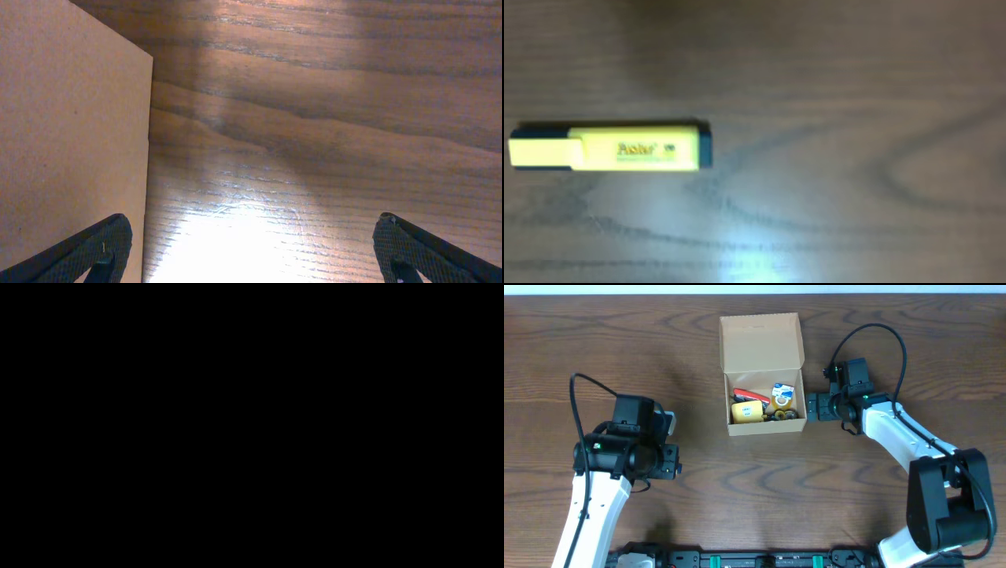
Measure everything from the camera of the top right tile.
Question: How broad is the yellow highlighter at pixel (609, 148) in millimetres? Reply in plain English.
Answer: To fit around the yellow highlighter at pixel (609, 148), the fingers should spread 31 millimetres.

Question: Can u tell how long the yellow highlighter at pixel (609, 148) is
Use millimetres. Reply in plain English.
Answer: The estimate for the length of the yellow highlighter at pixel (609, 148) is 115 millimetres.

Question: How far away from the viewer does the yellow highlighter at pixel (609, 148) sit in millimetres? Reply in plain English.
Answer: The yellow highlighter at pixel (609, 148) has a depth from the camera of 213 millimetres.

